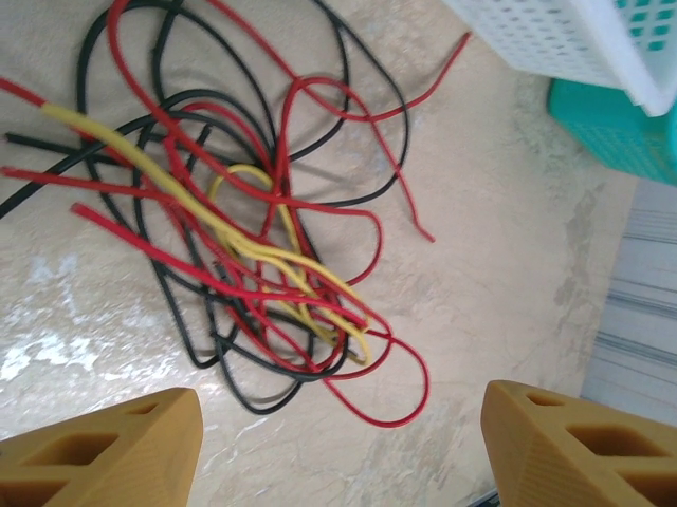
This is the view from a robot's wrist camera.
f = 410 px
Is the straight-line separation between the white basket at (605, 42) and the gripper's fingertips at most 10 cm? no
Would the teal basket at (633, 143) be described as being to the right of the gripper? yes
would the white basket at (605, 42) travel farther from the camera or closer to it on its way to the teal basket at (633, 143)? farther
